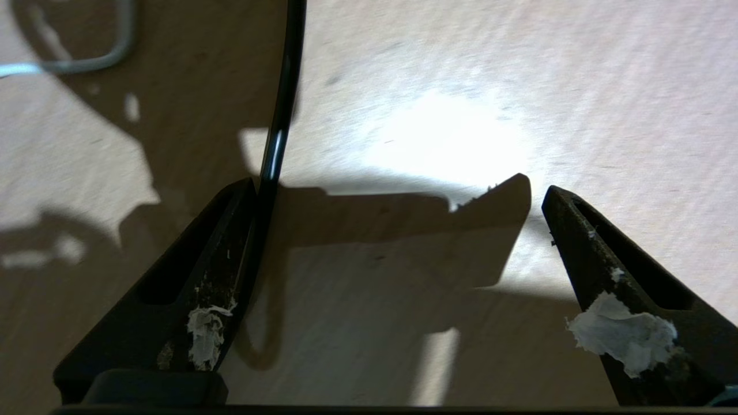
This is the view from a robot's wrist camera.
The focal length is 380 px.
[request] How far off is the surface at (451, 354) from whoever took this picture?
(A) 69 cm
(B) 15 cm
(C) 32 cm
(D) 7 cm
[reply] B
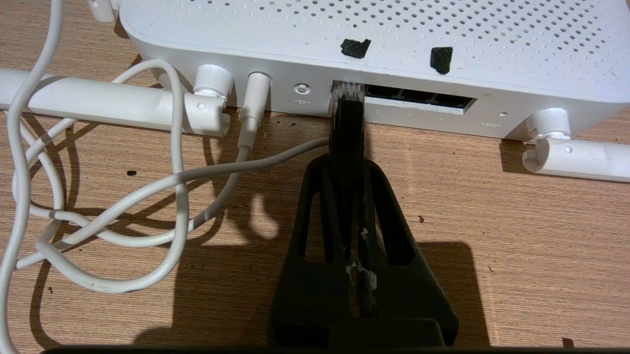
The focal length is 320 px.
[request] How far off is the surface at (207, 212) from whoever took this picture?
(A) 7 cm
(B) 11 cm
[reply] B
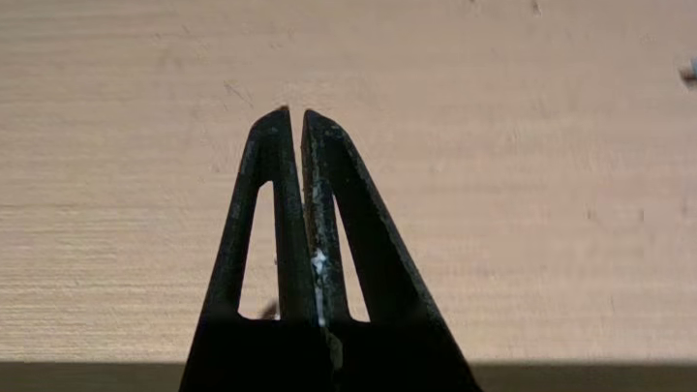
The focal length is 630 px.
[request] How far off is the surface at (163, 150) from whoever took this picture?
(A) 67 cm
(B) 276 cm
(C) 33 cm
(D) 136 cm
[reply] C
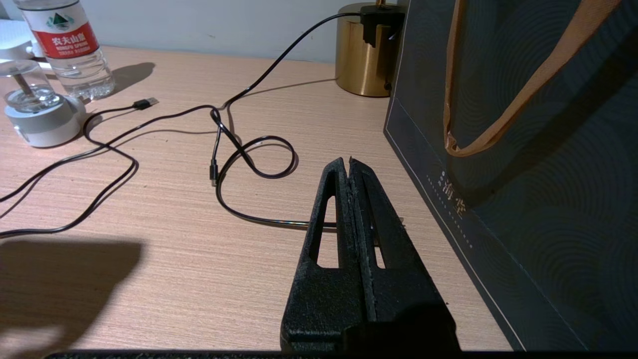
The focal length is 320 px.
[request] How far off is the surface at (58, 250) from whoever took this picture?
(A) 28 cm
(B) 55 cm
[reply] A
